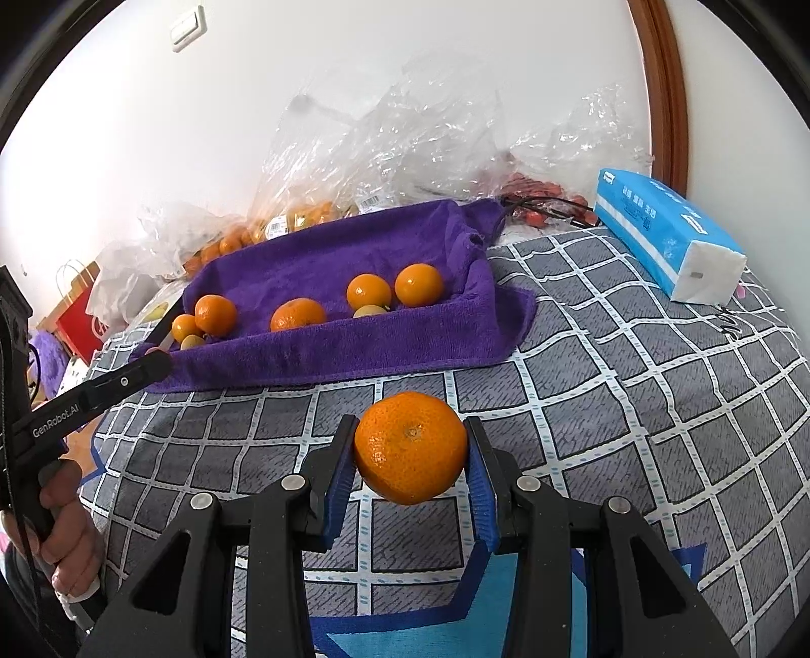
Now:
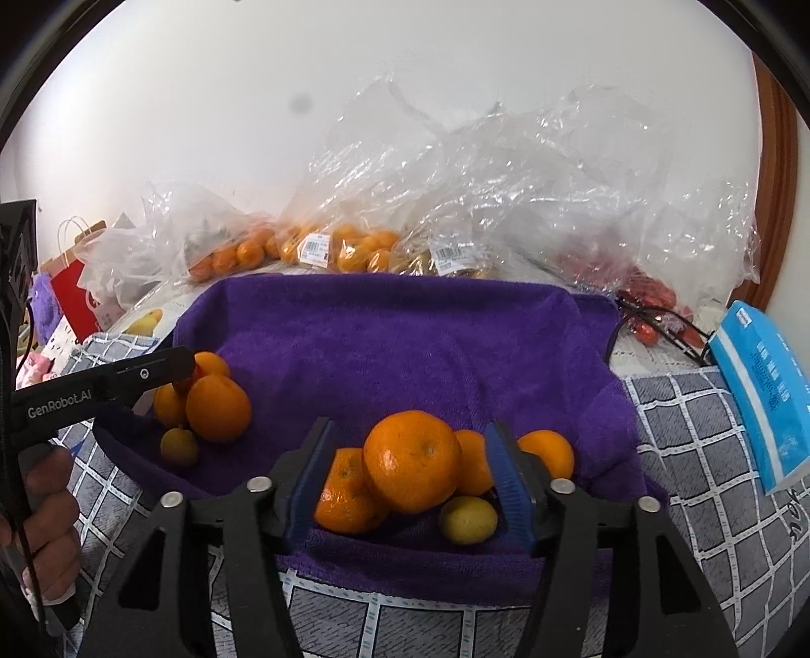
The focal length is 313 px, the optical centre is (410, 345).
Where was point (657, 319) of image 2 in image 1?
[539, 205]
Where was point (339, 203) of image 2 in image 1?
[289, 190]
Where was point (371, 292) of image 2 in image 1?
[316, 238]
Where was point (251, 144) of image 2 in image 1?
[215, 164]
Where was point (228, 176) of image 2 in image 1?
[201, 193]
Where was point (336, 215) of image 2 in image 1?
[289, 200]
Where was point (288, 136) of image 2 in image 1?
[242, 152]
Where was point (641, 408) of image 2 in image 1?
[521, 259]
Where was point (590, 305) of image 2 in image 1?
[479, 208]
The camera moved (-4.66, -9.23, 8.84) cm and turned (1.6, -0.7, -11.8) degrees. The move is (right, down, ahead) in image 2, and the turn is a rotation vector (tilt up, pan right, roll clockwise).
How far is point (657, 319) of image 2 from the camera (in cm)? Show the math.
In image 1: (539, 205)
Lens distortion: too large to triangulate
Depth by eye ≈ 22.3 cm
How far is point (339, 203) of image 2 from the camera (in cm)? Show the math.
In image 1: (289, 190)
Lens distortion: too large to triangulate
Depth by eye ≈ 32.7 cm
